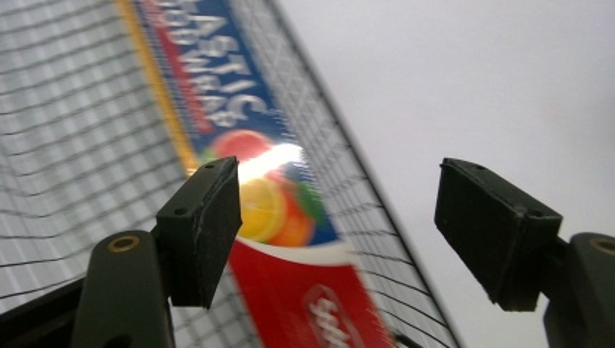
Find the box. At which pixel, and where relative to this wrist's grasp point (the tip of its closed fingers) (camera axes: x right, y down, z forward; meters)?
(290, 218), offset (-0.018, 0.018, 0.032)

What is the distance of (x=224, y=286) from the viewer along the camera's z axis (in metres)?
0.191

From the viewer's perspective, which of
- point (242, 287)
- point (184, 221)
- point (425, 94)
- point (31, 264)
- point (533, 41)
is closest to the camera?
point (184, 221)

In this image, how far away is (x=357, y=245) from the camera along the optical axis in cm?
21.0

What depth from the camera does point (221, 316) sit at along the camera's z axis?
18.8 centimetres

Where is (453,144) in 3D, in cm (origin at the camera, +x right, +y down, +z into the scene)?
(10.7, -2.2, 23.1)

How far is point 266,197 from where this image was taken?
14.4 cm

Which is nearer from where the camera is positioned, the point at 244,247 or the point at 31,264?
the point at 244,247

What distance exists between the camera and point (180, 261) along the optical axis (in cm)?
7.1

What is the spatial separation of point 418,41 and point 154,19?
0.606 feet

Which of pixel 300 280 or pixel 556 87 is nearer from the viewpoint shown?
pixel 300 280

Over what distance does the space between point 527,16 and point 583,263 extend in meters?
0.282

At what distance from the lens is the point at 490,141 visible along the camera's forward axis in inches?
9.27

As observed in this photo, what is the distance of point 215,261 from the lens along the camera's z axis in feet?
0.268

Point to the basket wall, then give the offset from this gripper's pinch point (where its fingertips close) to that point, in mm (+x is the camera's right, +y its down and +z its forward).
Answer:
[377, 210], offset (38, 23, 104)

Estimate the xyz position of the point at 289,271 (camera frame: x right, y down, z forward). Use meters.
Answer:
(-0.008, 0.044, 0.140)

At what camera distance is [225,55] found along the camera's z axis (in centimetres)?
15.4

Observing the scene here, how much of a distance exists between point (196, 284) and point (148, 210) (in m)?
0.139

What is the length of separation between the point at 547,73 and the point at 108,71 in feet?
1.079
